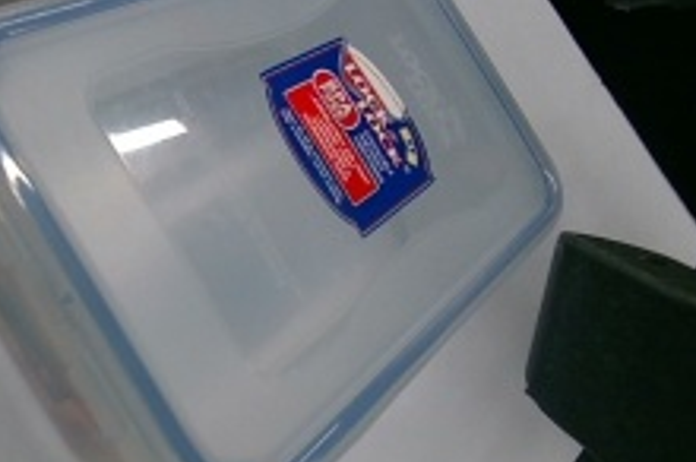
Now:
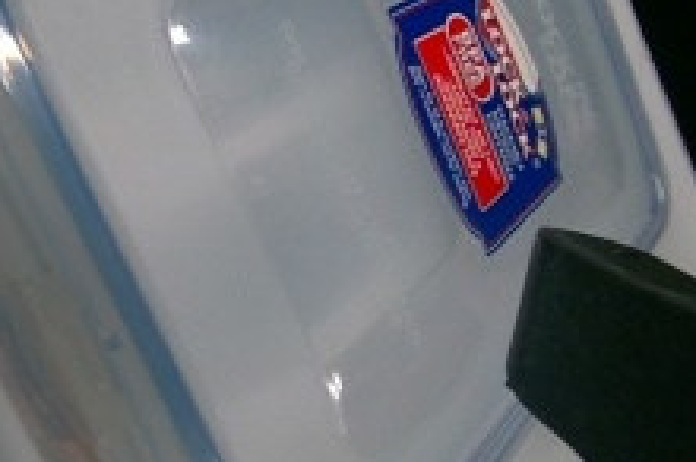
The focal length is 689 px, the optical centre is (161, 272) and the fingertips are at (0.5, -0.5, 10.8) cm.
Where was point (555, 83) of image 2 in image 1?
[423, 110]
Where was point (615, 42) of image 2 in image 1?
[489, 74]
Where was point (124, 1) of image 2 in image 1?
[65, 95]
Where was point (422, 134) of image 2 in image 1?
[295, 157]
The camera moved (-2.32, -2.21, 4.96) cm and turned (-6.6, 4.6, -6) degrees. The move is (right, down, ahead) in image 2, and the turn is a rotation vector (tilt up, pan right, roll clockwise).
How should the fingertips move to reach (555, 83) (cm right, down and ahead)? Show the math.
In image 1: (423, 110)
Lens distortion: small
Without the rotation = (423, 110) rotated by (6.6, -4.6, 6) degrees = (388, 56)
Shift in x = 388 - 555 = -167 px
Pixels from centre = 388 - 161 = 227 px
Depth = (focal length × move right - pixels from centre × move ahead) / shift = (689 × (-2.32) - 227 × 4.96) / (-167) = (-1598.48 - 1125.92) / (-167) = -2724.4 / (-167) = 16.3 cm
Right of the camera = (x - centre x) × depth / focal length = (555 - 161) × 16.3 / 689 = 9.3 cm
Down from the camera = (y - centre y) × depth / focal length = (83 - 272) × 16.3 / 689 = -4.5 cm
Offset = (right, down, depth) - fingertips = (9.3, -4.5, 16.3) - (0.5, -0.5, 10.8) = (8.8, -4.0, 5.5) cm
Between the fingers? no
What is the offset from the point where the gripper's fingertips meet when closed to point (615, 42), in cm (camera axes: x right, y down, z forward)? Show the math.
In image 1: (489, 74)
Lens distortion: small
Without the rotation = (489, 74) rotated by (6.6, -4.6, 6) degrees = (457, 27)
Shift in x = 457 - 615 = -158 px
Pixels from centre = 457 - 161 = 296 px
Depth = (focal length × move right - pixels from centre × move ahead) / shift = (689 × (-2.32) - 296 × 4.96) / (-158) = (-1598.48 - 1468.16) / (-158) = -3066.64 / (-158) = 19.4 cm
Right of the camera ≈ 12.9 cm
Down from the camera ≈ -6.6 cm
Offset = (right, down, depth) - fingertips = (12.9, -6.6, 19.4) - (0.5, -0.5, 10.8) = (12.4, -6.1, 8.6) cm
Between the fingers? no
